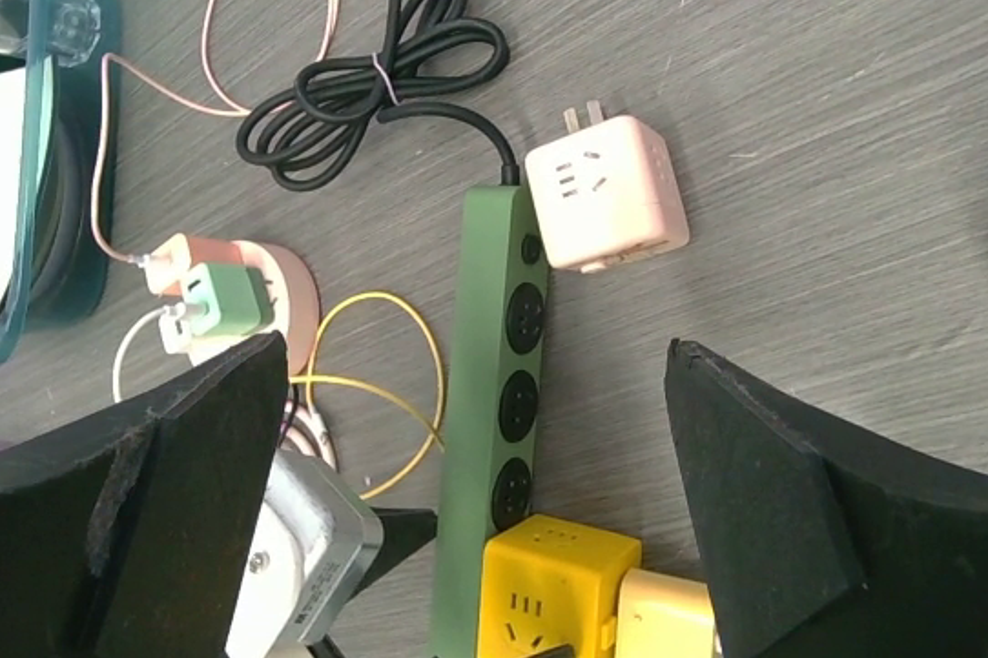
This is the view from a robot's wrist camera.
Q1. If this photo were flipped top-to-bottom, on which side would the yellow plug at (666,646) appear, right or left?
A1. Right

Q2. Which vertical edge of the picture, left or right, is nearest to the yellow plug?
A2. Right

